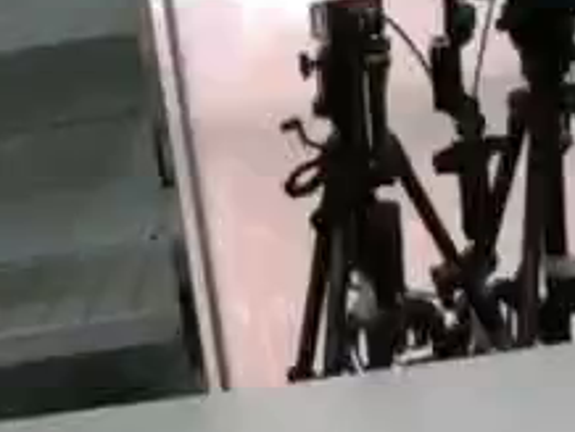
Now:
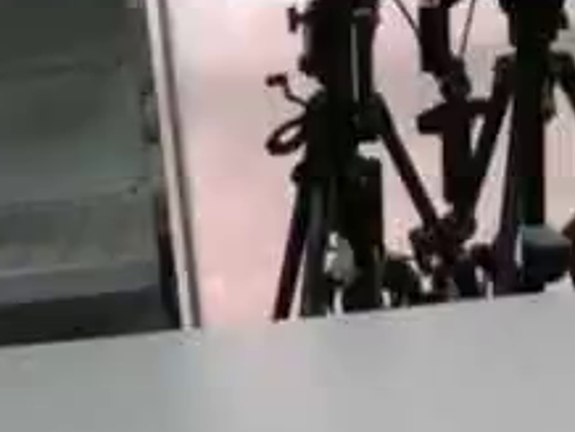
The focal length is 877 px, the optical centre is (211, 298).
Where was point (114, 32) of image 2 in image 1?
[128, 83]
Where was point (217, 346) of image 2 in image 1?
[247, 409]
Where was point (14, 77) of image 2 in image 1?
[33, 132]
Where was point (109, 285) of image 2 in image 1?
[131, 339]
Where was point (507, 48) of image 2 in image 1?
[520, 82]
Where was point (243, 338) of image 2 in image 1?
[273, 400]
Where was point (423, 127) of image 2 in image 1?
[439, 167]
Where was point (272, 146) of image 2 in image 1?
[290, 188]
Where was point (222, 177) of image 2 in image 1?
[242, 221]
